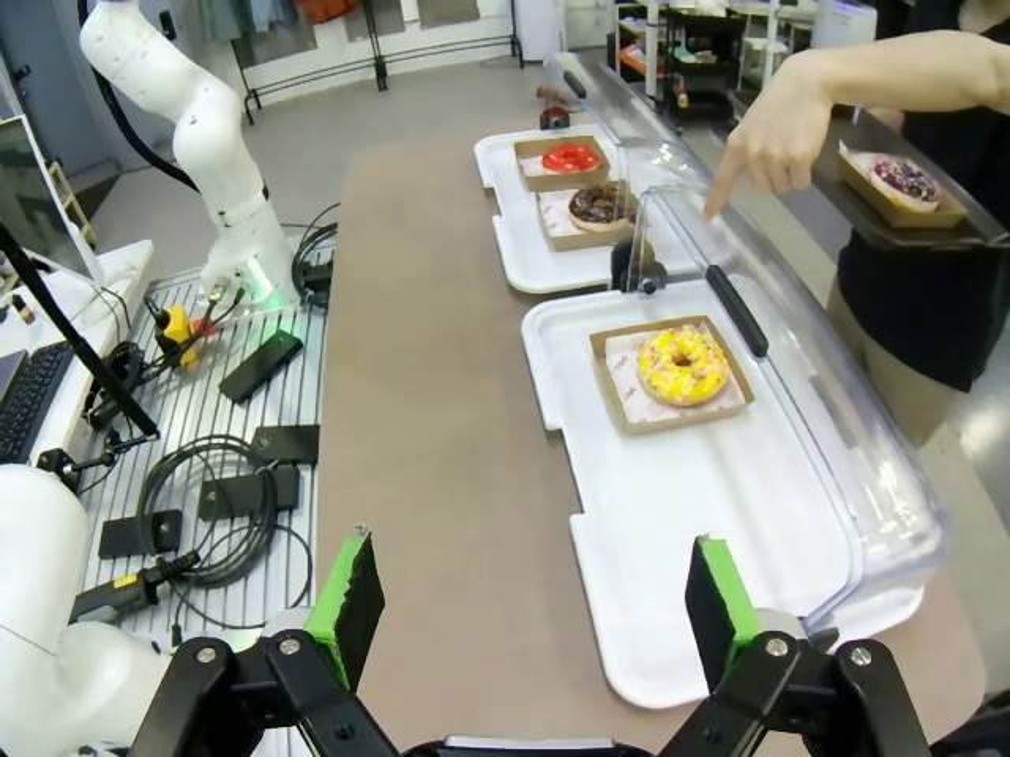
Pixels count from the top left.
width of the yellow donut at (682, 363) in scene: 94 mm
